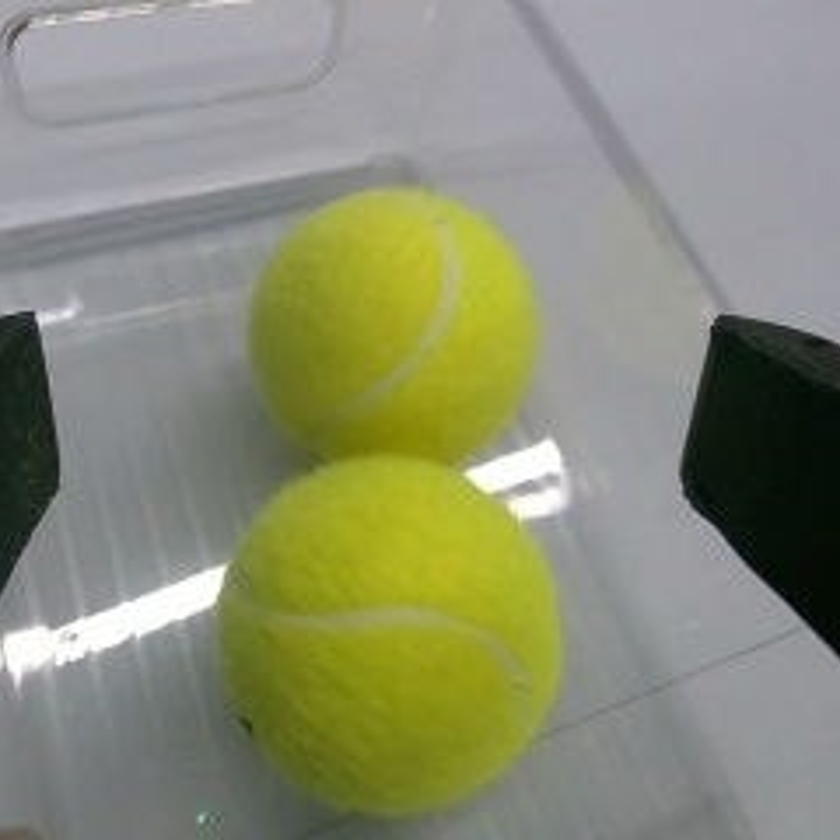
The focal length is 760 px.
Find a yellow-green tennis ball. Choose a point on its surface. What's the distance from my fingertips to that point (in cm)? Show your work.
Where the fingertips would meet: at (355, 386), depth: about 10.8 cm
Yellow-green tennis ball: at (390, 656), depth: about 12.5 cm
Ahead = object depth - fingertip depth = 12.5 - 10.8 = 1.7 cm
Right of the fingertips: about 0.7 cm
Down from the fingertips: about 4.4 cm
Straight-line distance = sqrt(ahead^2 + right^2 + down^2) = sqrt(1.7^2 + 0.7^2 + 4.4^2) = 4.8 cm
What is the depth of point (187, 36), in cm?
27.4
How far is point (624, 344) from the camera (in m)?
0.234
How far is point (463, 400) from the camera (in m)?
0.162
